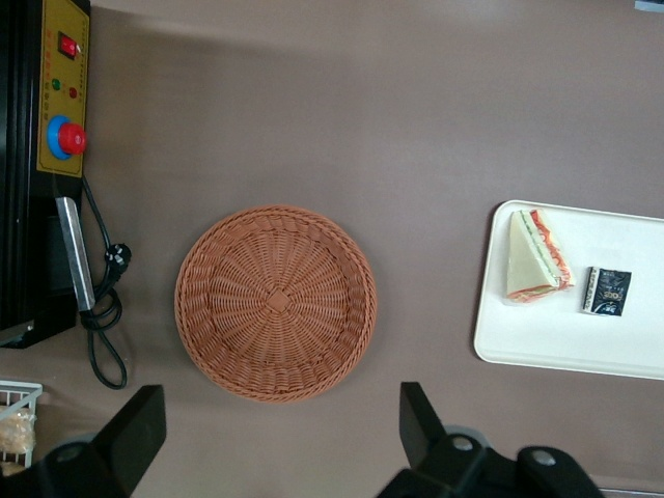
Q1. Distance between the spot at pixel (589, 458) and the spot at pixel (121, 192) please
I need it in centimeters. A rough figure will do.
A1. 89 cm

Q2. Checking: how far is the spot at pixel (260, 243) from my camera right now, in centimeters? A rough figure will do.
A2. 61 cm

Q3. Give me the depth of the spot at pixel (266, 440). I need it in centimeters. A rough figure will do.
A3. 66 cm

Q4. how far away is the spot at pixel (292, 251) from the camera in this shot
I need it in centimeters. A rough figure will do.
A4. 62 cm

